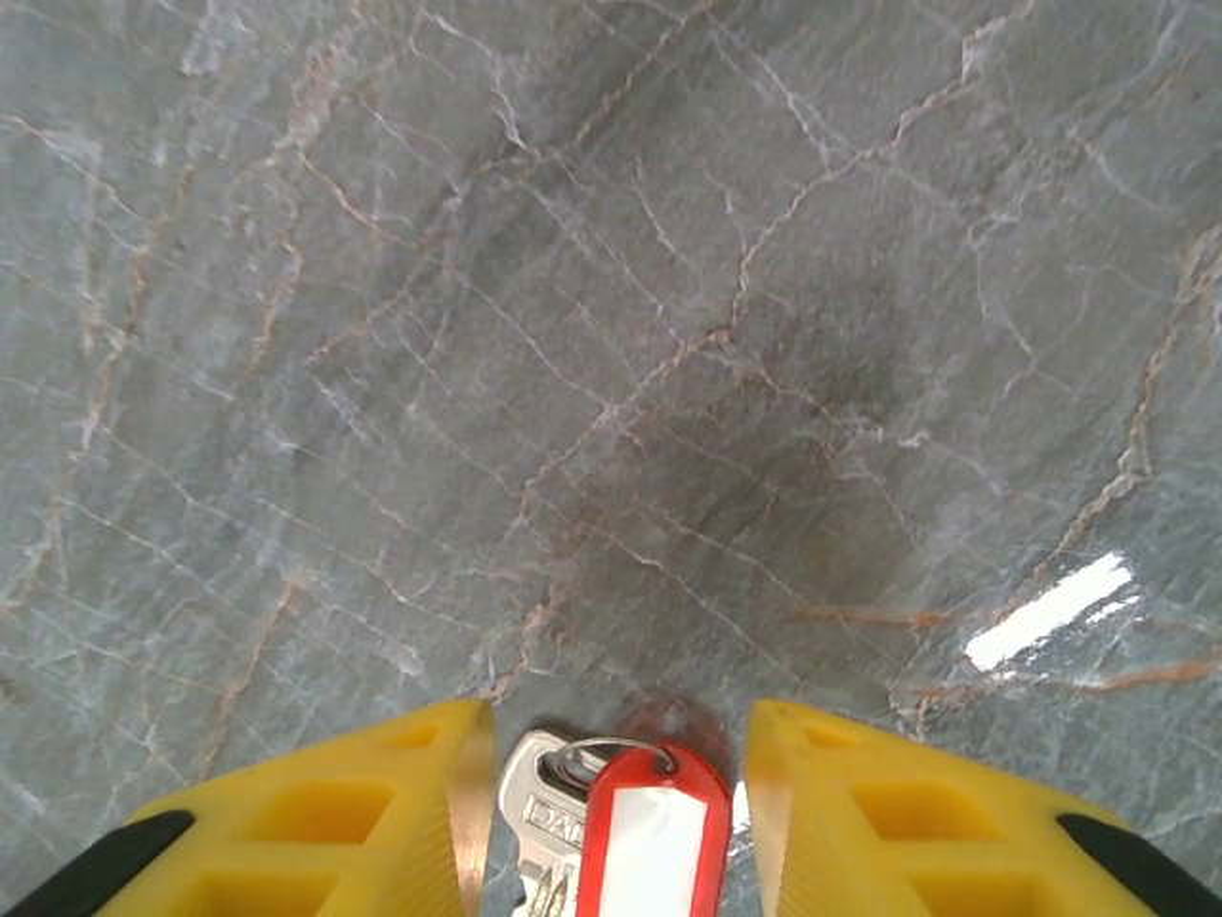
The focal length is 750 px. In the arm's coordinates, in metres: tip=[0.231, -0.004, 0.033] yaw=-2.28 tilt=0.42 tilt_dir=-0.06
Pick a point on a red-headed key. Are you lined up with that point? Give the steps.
Red-headed key: at (655, 849)
Spot straight below the gripper: (659, 662)
Offset right in the picture ≈ 0.001 m
Offset up in the picture ≈ -0.026 m
Picture right, in the arm's axes = (cos(yaw), sin(yaw)) = (cos(-2.28), sin(-2.28)) = (-0.651, -0.759)
Picture up, in the arm's axes = (-sin(yaw), cos(yaw)) = (0.759, -0.651)
Move = offset right * picture right + offset up * picture up = 0.001 * (-0.651, -0.759) + (-0.026) * (0.759, -0.651) = (-0.020, 0.016) m
Goal = tip + move = (0.231, -0.004) + (-0.020, 0.016) = (0.211, 0.012) m
Distance to move = sqrt((-0.020)^2 + 0.016^2) = 0.026 m
Lined up (within 0.02 m)? 0.026 >= 0.02, so no
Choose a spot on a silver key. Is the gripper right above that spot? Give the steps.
Silver key: at (545, 812)
Spot straight below the gripper: (659, 662)
Offset right in the picture ≈ -0.019 m
Offset up in the picture ≈ -0.027 m
Picture right, in the arm's axes = (cos(yaw), sin(yaw)) = (cos(-2.28), sin(-2.28)) = (-0.651, -0.759)
Picture up, in the arm's axes = (-sin(yaw), cos(yaw)) = (0.759, -0.651)
Move = offset right * picture right + offset up * picture up = -0.019 * (-0.651, -0.759) + (-0.027) * (0.759, -0.651) = (-0.008, 0.032) m
Goal = tip + move = (0.231, -0.004) + (-0.008, 0.032) = (0.223, 0.028) m
Distance to move = sqrt((-0.008)^2 + 0.032^2) = 0.033 m
Lined up (within 0.02 m)? 0.033 >= 0.02, so no
